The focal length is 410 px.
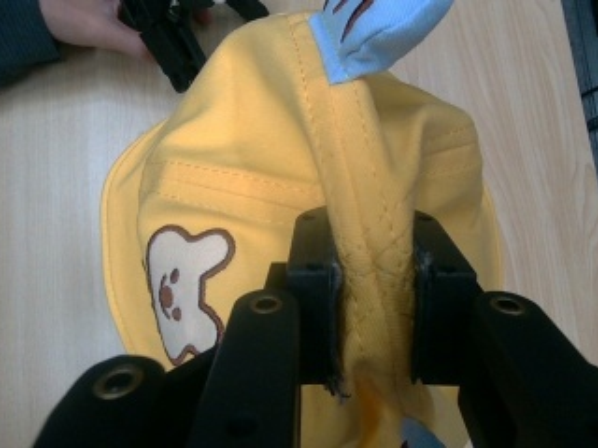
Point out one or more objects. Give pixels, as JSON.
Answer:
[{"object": "pale blue ear", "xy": [376, 28]}]

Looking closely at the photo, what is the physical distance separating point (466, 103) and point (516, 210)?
128mm

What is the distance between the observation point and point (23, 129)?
0.39 meters

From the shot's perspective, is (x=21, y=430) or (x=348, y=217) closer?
(x=348, y=217)

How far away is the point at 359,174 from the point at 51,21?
36.3cm

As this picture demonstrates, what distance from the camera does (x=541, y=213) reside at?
1.393ft

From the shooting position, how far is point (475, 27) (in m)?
0.45

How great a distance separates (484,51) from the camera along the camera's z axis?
445 mm

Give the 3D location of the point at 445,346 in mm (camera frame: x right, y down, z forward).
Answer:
(30, 25, 81)

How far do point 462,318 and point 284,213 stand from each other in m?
0.06

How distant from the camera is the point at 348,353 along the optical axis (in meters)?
0.09

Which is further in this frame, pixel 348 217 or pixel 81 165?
pixel 81 165

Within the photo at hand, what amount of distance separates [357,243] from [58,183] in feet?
1.25

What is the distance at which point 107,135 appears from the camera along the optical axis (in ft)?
1.29

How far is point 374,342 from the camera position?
0.08 meters

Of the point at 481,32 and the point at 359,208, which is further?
the point at 481,32

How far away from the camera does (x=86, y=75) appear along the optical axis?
1.306 feet

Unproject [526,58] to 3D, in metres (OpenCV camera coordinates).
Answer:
(0.261, -0.190, 0.449)
